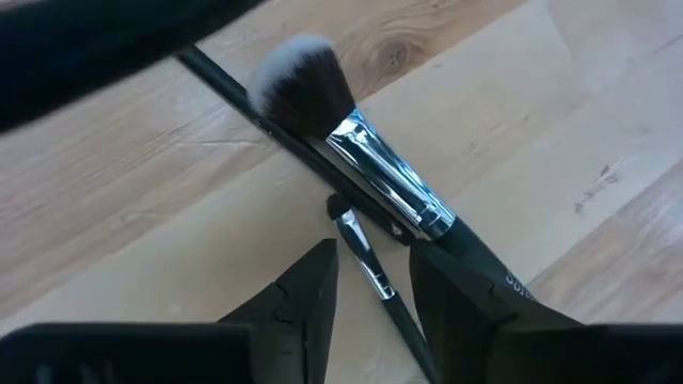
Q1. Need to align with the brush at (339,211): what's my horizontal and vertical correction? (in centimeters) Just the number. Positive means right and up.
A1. [-1.1, 1.4]

